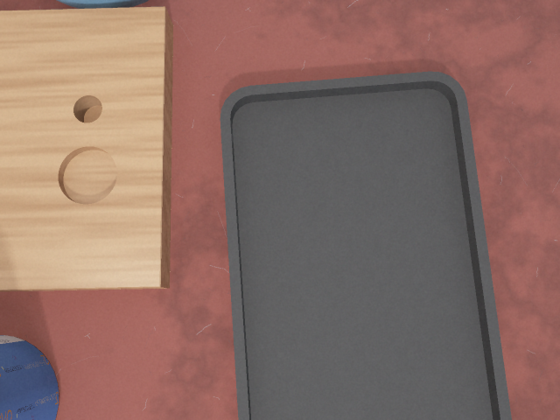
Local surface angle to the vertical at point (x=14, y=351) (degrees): 0°
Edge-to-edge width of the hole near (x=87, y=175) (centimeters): 3.4 centimeters
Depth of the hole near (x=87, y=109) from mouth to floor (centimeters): 1.7 centimeters
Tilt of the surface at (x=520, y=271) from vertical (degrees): 90°
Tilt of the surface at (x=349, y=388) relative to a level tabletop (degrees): 0°
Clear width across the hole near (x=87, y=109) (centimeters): 1.7 centimeters
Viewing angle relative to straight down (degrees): 10°
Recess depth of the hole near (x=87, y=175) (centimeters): 0.7 centimeters
